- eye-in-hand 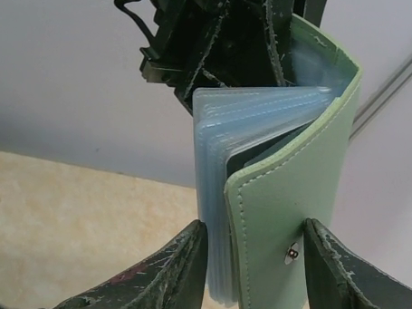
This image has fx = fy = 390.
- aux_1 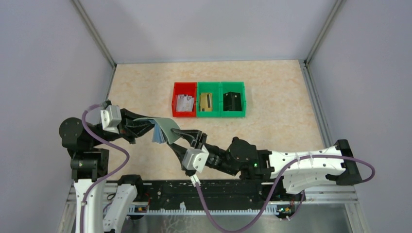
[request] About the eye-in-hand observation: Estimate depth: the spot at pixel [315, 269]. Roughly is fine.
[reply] 4 in
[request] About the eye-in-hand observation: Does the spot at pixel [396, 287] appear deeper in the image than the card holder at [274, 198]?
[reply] No
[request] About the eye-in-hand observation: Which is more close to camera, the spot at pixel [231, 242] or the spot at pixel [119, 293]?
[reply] The spot at pixel [119, 293]
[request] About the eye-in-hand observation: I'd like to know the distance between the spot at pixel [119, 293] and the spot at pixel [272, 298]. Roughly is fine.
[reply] 3 in
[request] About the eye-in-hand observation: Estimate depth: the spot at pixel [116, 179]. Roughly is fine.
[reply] 29 in
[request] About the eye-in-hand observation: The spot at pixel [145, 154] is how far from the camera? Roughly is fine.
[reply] 32 in
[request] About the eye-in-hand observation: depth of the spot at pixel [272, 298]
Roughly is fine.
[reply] 6 in
